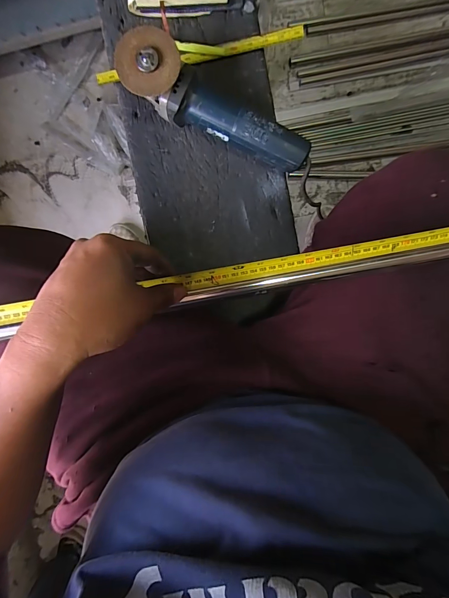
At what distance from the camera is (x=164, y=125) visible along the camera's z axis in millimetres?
523

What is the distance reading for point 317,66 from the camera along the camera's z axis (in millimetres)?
863

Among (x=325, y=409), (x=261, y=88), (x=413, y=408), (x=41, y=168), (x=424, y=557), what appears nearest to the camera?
(x=424, y=557)

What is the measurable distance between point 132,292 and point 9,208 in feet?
2.98

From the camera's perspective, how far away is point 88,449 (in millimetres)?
369

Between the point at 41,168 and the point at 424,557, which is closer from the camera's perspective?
the point at 424,557

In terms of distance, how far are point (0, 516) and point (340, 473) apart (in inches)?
11.11

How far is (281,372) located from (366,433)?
11.2 cm

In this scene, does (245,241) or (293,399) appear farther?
(245,241)

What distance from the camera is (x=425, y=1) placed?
0.83m

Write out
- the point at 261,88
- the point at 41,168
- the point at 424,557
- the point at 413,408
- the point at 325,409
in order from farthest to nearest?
the point at 41,168 > the point at 261,88 > the point at 413,408 > the point at 325,409 > the point at 424,557

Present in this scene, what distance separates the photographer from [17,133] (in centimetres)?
89.5

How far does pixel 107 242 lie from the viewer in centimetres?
26.2

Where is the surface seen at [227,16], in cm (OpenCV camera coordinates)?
(0.5, -44.2, 49.9)

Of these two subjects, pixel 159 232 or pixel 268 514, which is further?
pixel 159 232

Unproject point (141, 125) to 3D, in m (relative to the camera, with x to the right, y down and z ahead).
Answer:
(-0.136, -0.285, 0.523)

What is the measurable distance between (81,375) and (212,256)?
0.933ft

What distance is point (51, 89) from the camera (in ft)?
2.84

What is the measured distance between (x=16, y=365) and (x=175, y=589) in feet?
0.60

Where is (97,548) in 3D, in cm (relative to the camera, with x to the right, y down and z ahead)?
(-11.0, 21.6, 27.6)

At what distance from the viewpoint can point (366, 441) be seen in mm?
282

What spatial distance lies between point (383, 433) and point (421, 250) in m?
0.19

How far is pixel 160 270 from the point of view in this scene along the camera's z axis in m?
0.33
